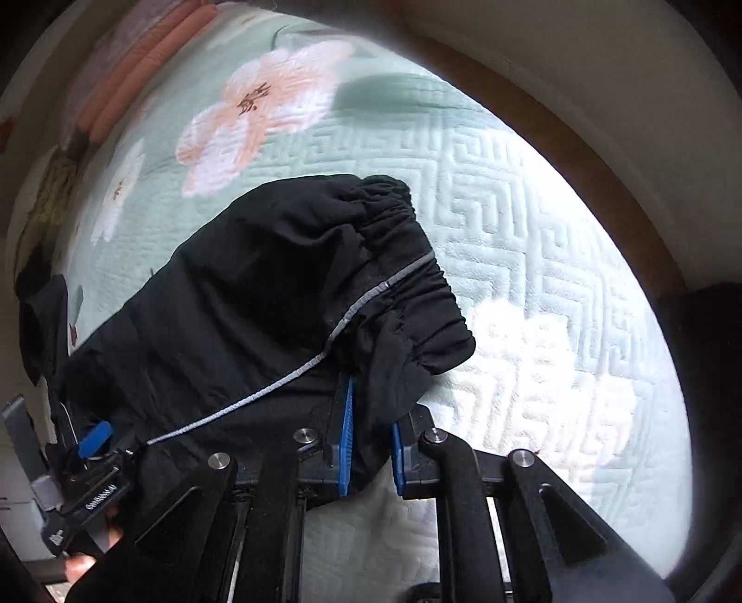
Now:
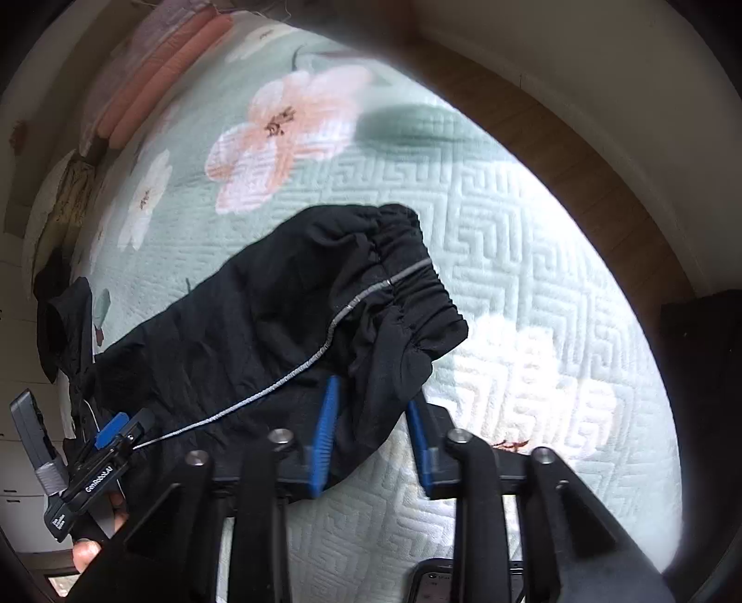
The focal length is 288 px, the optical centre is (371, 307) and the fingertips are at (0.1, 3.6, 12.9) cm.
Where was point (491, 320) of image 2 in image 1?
[494, 306]
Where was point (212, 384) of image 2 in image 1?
[178, 392]
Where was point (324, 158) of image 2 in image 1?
[298, 130]
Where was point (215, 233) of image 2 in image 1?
[180, 218]
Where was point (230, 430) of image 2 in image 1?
[202, 442]
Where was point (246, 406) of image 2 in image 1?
[222, 417]
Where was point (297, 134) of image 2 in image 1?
[271, 108]
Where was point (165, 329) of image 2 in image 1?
[126, 324]
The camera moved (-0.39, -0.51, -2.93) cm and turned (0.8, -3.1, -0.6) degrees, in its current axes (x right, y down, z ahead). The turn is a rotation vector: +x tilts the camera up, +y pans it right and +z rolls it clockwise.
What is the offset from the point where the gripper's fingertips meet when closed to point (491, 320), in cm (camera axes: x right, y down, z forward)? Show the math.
Match in image 1: (494, 306)
Lens distortion: small
With the camera's turn undone = (494, 306) rotated by (-0.8, 3.1, 0.6) degrees = (513, 311)
Parallax in x = 513 - 491 = 22 px
Pixels from centre = 513 - 371 = 142 px
Depth = (focal length · move right - pixels from centre · move ahead) / parallax = (288 · (-0.39) - 142 · (-2.93)) / 22 = (-112.32 - (-416.06)) / 22 = 303.74 / 22 = 13.8 cm
Right of the camera ≈ 6.2 cm
Down from the camera ≈ 0.7 cm
From the fingertips = (right, down, depth) - fingertips = (6.2, 0.7, 13.8) - (0.1, 3.6, 12.9) = (6.1, -2.9, 0.9) cm
Between the fingers? no
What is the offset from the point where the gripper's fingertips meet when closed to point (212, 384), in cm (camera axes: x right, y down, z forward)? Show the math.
Match in image 1: (178, 392)
Lens distortion: too large to triangulate
Depth ≈ 18.6 cm
Right of the camera ≈ -12.0 cm
Down from the camera ≈ 5.8 cm
From the fingertips = (right, down, depth) - fingertips = (-12.0, 5.8, 18.6) - (0.1, 3.6, 12.9) = (-12.1, 2.2, 5.7) cm
Between the fingers? no
